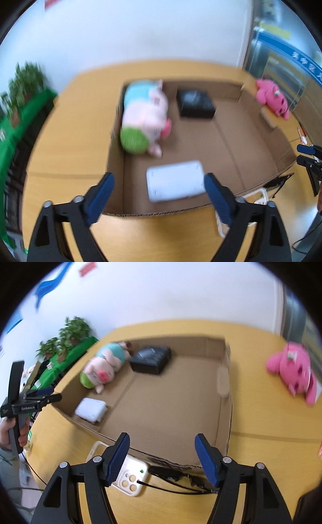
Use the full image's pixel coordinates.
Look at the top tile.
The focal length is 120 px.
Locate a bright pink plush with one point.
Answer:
[271,96]

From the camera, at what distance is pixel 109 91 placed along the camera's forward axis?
478 mm

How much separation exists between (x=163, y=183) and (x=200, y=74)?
0.618 metres

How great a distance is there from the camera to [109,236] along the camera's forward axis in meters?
0.167

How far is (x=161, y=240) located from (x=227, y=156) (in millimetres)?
239

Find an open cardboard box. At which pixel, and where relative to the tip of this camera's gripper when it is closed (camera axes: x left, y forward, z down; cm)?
(231,129), offset (-21.8, 19.5, -6.3)

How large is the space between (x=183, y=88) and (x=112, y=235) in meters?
0.439

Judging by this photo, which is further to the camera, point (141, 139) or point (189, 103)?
point (189, 103)

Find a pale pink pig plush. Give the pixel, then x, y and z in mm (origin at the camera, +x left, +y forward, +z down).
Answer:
(149, 113), at (19, 234, -49)

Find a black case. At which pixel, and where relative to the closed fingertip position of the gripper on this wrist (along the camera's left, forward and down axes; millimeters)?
[195,104], offset (-102, 196, -131)

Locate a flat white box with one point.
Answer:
[175, 181]

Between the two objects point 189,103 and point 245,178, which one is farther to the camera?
point 189,103

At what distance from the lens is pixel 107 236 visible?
16.7 centimetres

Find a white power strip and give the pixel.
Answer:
(259, 195)

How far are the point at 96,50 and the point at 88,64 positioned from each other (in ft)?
0.432

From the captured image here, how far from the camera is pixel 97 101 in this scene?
1.423ft

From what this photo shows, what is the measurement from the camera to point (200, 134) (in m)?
0.314

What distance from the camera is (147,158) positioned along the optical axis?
0.272 meters

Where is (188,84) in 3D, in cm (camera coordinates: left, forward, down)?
(-9.6, 38.0, -18.3)

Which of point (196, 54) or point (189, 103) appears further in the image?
point (196, 54)

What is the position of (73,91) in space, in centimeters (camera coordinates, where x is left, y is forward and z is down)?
(48.3, 52.9, -26.5)

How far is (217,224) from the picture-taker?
0.179m

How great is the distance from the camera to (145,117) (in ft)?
0.751
